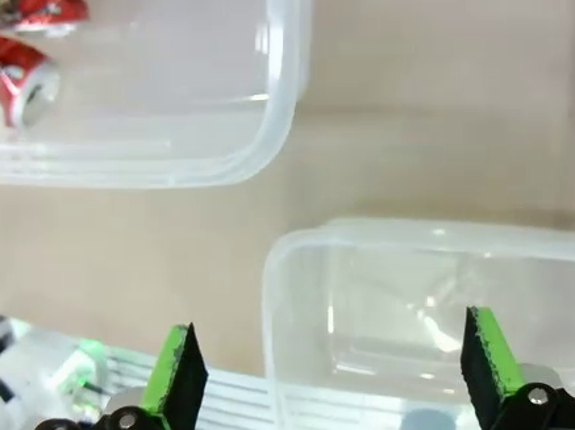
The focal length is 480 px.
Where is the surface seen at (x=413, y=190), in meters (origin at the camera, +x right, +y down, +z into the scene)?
(0.104, -0.021, 0.387)

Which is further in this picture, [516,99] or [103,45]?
[103,45]

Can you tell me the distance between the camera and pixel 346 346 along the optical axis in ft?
1.48

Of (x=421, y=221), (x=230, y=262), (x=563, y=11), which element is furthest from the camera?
(x=230, y=262)

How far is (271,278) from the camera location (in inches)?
13.35

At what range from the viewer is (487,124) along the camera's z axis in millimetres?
352

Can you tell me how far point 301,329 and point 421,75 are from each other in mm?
239

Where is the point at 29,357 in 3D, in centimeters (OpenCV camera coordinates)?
(-42.6, 23.1, 68.7)

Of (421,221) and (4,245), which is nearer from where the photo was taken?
(421,221)

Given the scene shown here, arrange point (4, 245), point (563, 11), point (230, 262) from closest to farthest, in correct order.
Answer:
point (563, 11) < point (230, 262) < point (4, 245)

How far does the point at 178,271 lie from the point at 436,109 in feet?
0.97

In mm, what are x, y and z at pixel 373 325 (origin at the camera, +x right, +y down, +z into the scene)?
(79, 104, 437)

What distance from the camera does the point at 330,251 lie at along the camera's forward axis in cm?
42.6

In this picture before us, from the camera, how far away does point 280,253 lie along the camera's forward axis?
333mm

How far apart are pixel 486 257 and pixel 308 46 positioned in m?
0.23

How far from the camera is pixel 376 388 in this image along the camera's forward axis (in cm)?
45.8

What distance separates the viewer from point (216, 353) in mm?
503

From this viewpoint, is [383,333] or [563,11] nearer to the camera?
[563,11]

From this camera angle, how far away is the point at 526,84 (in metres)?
0.33

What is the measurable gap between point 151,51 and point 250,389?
0.50m

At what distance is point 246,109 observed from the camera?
408mm

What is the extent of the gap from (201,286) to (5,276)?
32.0 centimetres

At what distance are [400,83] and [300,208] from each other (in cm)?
13.8
